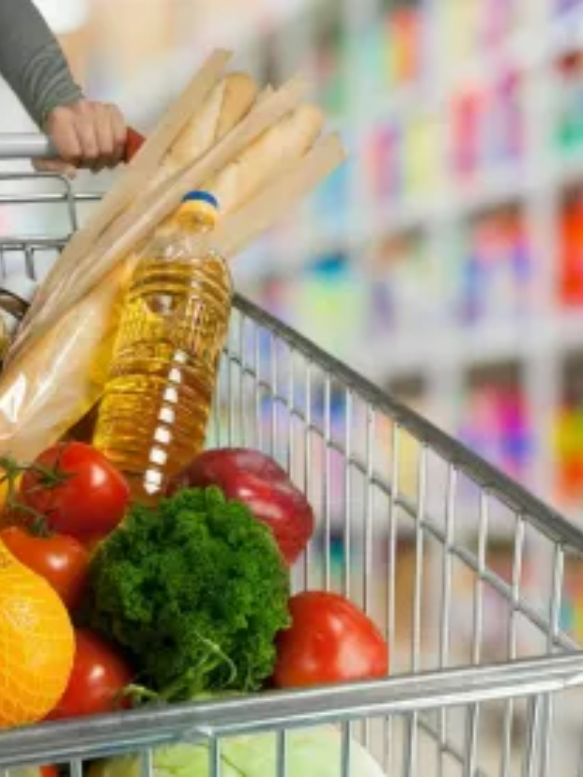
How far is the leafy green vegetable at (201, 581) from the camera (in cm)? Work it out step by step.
Edges: (186, 488), (186, 700)
Physical span: about 12.6 cm
Apparent span = 700 - 488 = 212 px
Focal length: about 1530 px
Distance = focal length * physical span / apparent span = 1530 * 12.6 / 212 = 90.9 cm
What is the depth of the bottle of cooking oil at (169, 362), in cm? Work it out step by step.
Edges: (199, 191), (136, 494)
Physical span: about 26.4 cm
Apparent span = sqrt((199 - 136)^2 + (494 - 191)^2) = 309 px
Distance = focal length * physical span / apparent span = 1530 * 26.4 / 309 = 130.7 cm
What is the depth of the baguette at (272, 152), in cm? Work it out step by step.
Edges: (217, 199), (321, 112)
Physical span: about 12.6 cm
Apparent span = sqrt((321 - 217)^2 + (199 - 112)^2) = 136 px
Distance = focal length * physical span / apparent span = 1530 * 12.6 / 136 = 141.8 cm
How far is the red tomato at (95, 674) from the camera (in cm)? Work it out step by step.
Edges: (85, 629), (56, 719)
Physical span: about 5.6 cm
Apparent span = sqrt((85 - 56)^2 + (719 - 629)^2) = 95 px
Distance = focal length * physical span / apparent span = 1530 * 5.6 / 95 = 90.2 cm
